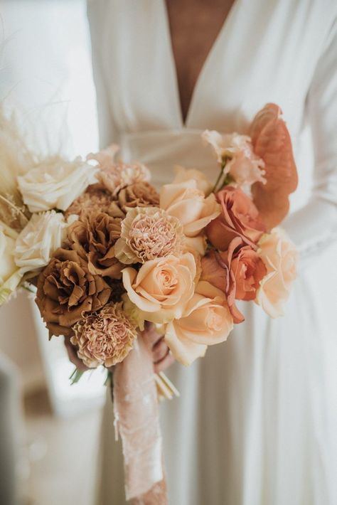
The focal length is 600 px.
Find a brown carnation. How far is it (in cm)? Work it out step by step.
Position in the image: (68, 291)
Endpoints: (57, 334), (78, 254)
Apparent span = sqrt((78 - 57)^2 + (334 - 254)^2) = 83 px
Physical span: about 8.0 cm
Distance = focal length * physical span / apparent span = 600 * 8.0 / 83 = 57.8 cm
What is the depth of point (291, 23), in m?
0.725
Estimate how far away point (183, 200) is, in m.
0.595
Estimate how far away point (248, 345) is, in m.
0.778
